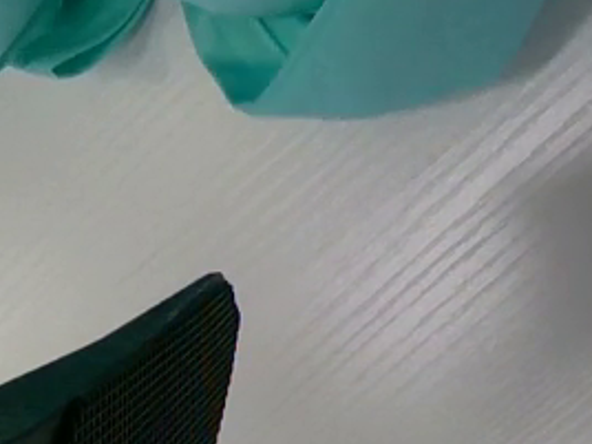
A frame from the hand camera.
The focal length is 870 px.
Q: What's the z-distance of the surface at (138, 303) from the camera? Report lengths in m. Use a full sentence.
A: In camera coordinates, the surface at (138, 303) has a depth of 0.294 m.
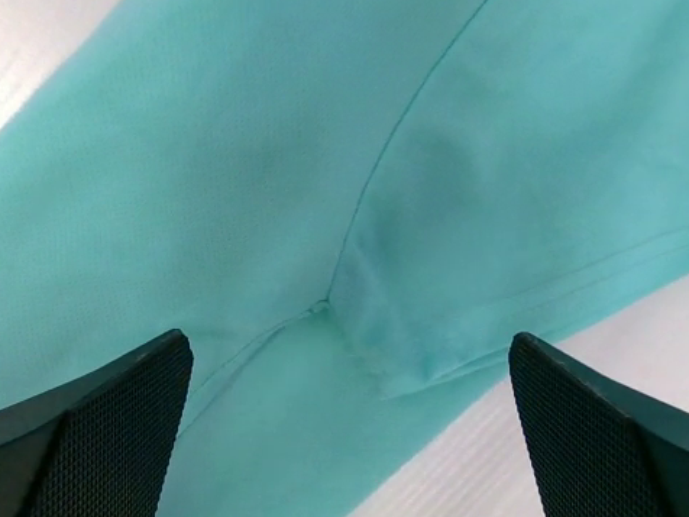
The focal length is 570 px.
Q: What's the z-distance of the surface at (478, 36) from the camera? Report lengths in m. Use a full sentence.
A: In camera coordinates, the surface at (478, 36) has a depth of 0.178 m.
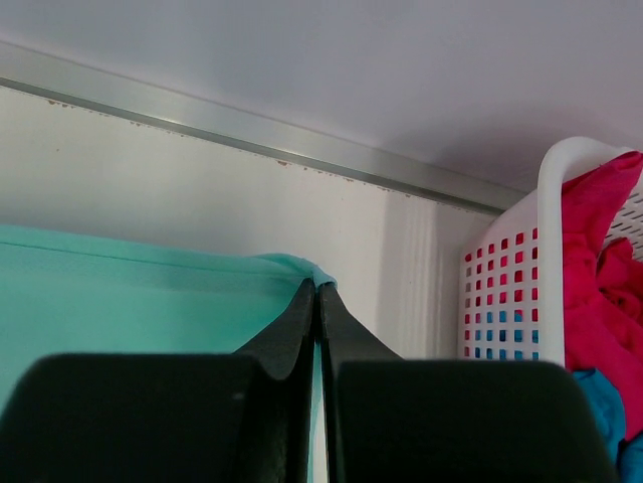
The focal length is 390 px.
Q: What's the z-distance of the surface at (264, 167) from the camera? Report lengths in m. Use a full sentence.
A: In camera coordinates, the surface at (264, 167) has a depth of 0.250 m.
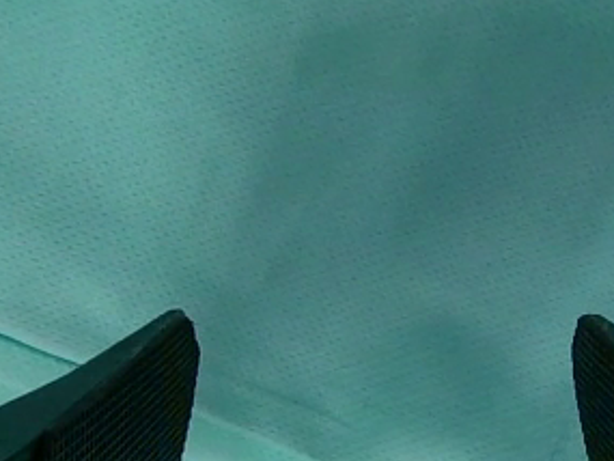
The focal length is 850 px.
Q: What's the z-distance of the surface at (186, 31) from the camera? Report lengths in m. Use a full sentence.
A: In camera coordinates, the surface at (186, 31) has a depth of 0.156 m.
